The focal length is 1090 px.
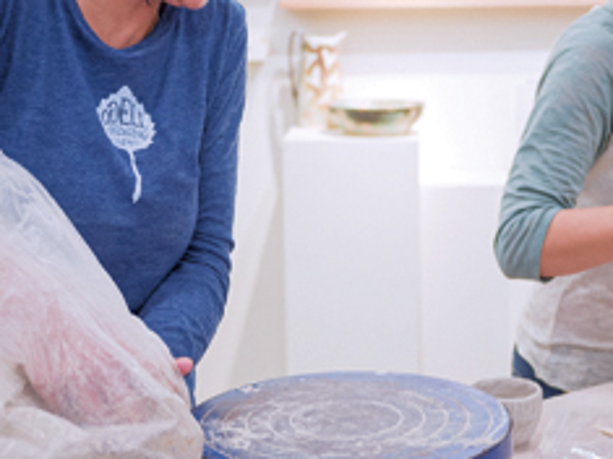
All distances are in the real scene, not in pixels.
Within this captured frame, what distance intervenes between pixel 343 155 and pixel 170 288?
229 cm

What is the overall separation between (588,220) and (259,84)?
2690 mm

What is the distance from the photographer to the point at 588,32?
163 cm

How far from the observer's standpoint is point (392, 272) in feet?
12.0

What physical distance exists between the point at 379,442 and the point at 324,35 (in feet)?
9.99

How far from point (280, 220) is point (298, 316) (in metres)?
0.53

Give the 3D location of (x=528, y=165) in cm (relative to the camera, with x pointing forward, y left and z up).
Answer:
(154, -32, 9)

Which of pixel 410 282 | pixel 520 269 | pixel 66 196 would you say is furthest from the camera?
pixel 410 282

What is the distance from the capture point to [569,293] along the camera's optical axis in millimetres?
1709

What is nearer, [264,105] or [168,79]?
[168,79]

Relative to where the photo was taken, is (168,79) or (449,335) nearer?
(168,79)

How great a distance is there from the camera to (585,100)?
156 cm

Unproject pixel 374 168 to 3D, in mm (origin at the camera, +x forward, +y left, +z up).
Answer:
(3601, -227, 204)

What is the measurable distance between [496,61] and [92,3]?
289 cm

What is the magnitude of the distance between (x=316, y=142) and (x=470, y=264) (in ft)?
2.27

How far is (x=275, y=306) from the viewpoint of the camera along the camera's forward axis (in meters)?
4.16

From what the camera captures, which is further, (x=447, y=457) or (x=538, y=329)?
(x=538, y=329)

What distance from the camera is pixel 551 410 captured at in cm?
145

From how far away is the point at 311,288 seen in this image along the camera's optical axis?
3705 millimetres

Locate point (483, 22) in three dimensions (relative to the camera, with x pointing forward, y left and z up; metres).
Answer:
(3.97, -0.66, 0.77)

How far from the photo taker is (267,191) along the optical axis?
411 centimetres

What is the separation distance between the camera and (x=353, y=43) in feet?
13.2

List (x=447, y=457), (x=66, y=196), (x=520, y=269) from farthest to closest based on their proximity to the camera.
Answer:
(x=520, y=269) → (x=66, y=196) → (x=447, y=457)
